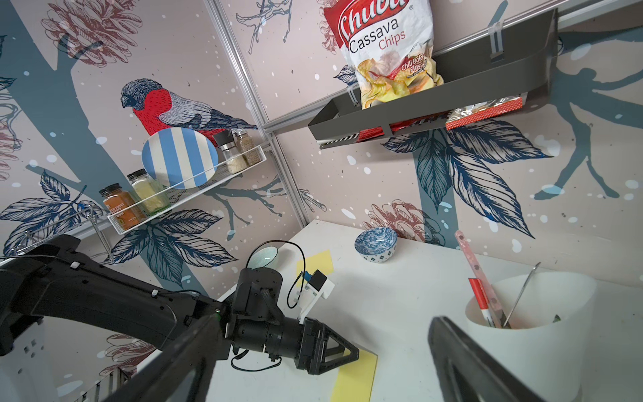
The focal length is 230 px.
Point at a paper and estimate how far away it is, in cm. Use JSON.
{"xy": [353, 384], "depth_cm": 38.4}
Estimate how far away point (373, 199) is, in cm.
72.5
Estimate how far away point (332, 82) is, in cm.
62.4
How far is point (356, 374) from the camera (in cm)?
39.6
